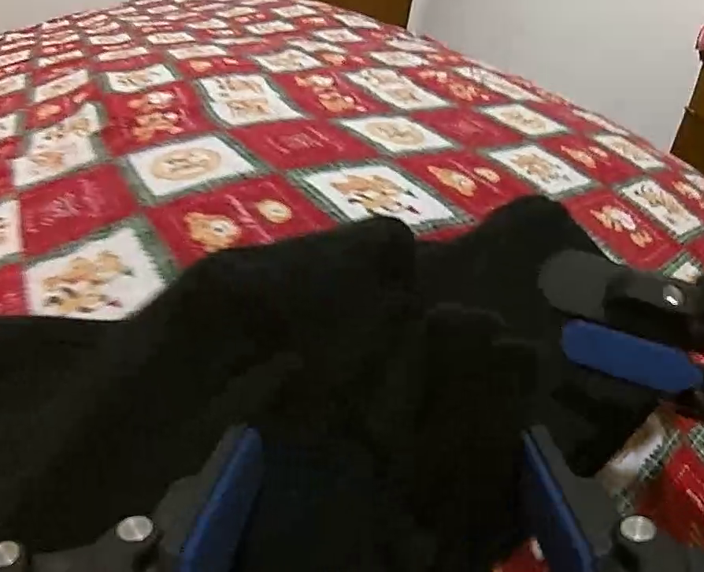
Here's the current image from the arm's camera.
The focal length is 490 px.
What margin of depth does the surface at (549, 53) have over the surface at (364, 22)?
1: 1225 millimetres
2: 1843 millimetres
1
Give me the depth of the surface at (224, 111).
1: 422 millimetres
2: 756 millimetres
1
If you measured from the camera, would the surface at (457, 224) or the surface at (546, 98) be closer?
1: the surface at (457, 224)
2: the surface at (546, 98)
1
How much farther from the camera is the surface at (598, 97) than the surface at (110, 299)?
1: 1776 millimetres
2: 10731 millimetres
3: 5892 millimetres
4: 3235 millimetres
1
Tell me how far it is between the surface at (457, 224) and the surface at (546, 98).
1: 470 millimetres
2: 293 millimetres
1
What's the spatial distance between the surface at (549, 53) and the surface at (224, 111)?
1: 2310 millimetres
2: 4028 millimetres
1
